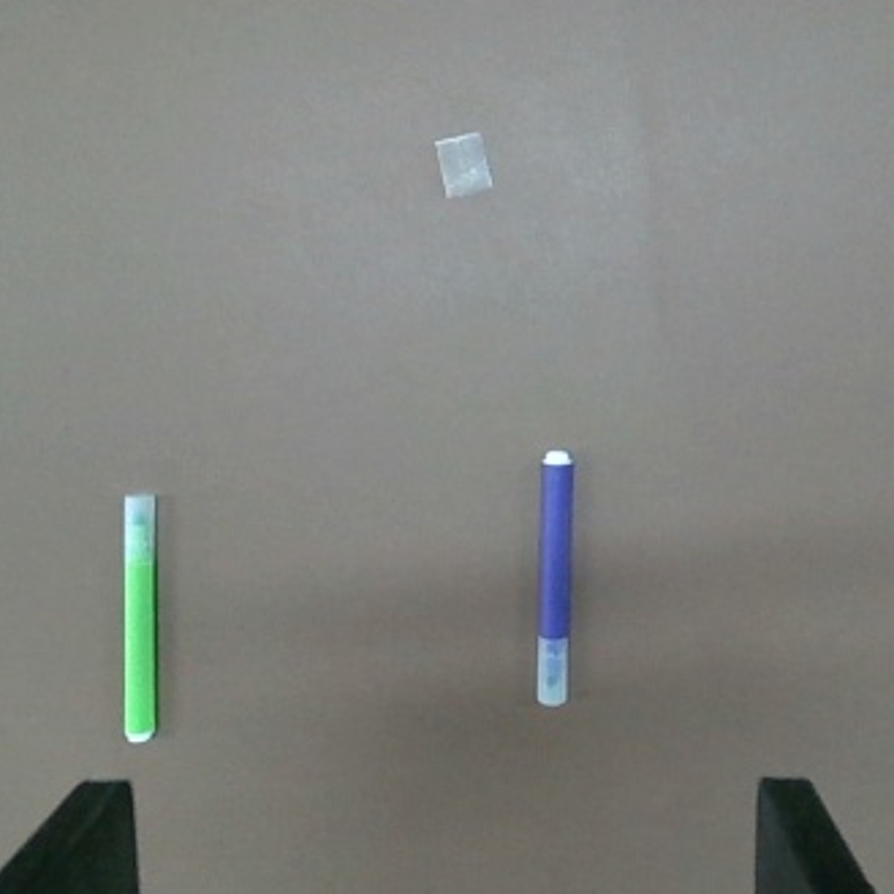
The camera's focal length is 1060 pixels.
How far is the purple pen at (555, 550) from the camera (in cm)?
56.1
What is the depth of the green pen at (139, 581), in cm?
56.7
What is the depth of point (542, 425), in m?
0.548
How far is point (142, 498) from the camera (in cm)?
55.5
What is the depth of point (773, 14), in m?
0.531
